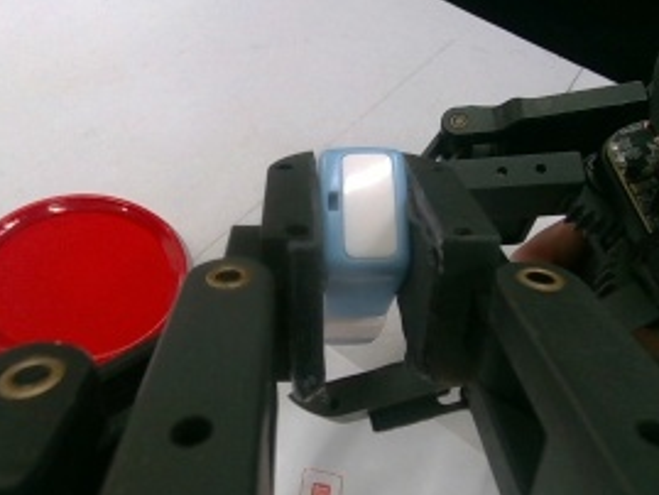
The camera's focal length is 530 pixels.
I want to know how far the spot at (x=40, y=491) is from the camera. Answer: About 5.0 centimetres.
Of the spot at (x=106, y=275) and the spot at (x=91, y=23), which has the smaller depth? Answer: The spot at (x=106, y=275).
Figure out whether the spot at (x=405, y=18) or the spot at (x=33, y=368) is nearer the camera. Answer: The spot at (x=33, y=368).
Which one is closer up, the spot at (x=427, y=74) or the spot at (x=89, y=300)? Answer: The spot at (x=89, y=300).
